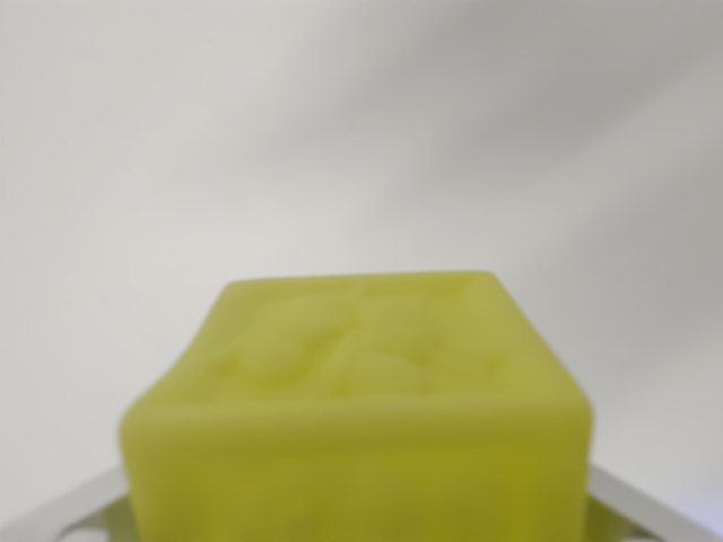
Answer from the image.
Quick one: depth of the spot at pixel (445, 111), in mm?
It's about 300mm away.
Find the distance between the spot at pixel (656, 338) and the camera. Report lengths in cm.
33.6cm.
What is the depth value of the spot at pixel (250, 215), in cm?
The depth is 31.8cm.
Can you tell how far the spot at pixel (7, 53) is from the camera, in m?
Around 0.295m.
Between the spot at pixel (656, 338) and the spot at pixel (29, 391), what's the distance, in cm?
They're about 37.7cm apart.
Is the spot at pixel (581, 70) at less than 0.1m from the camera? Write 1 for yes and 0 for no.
0
